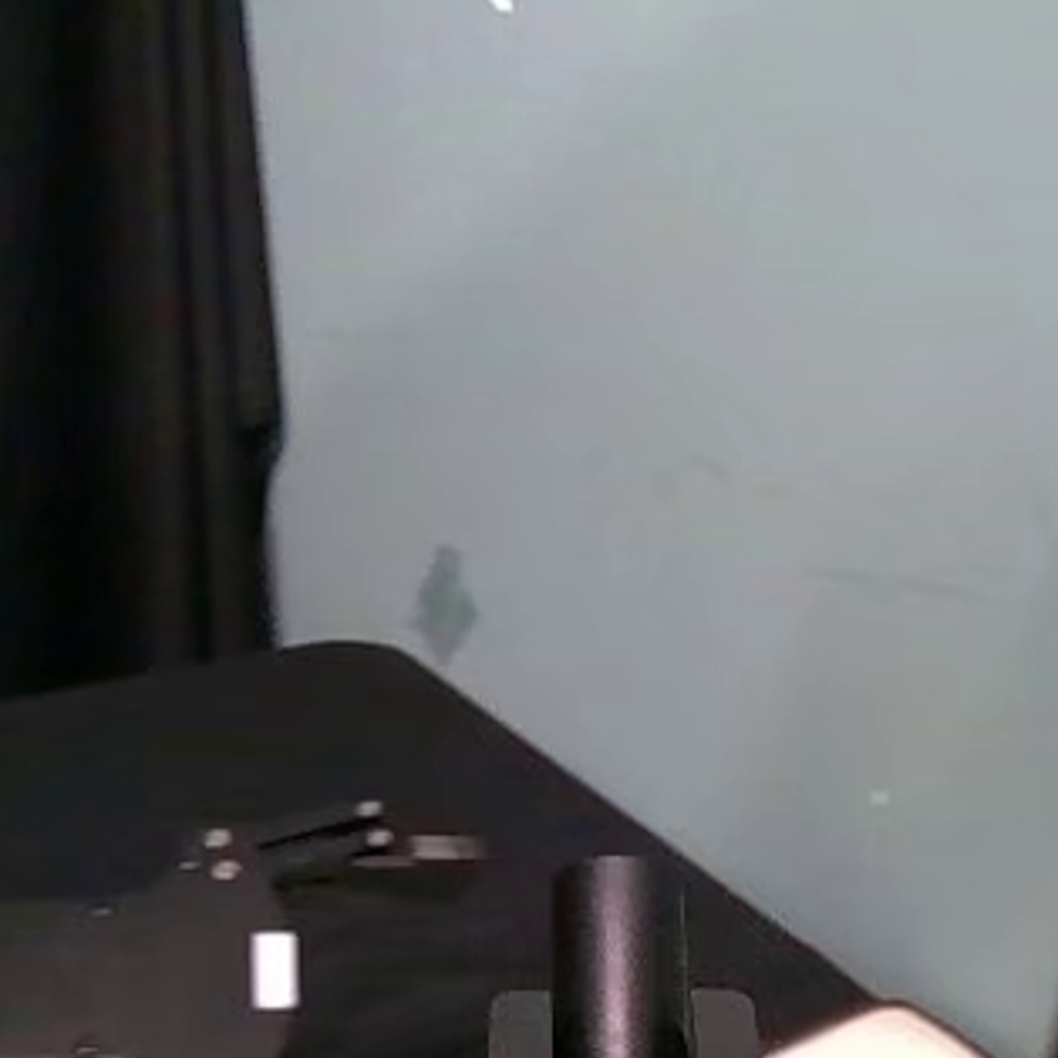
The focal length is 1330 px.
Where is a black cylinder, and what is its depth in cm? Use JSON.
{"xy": [621, 1042], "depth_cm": 15.7}
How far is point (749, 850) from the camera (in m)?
0.579
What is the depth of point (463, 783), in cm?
66.1
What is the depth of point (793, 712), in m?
0.545
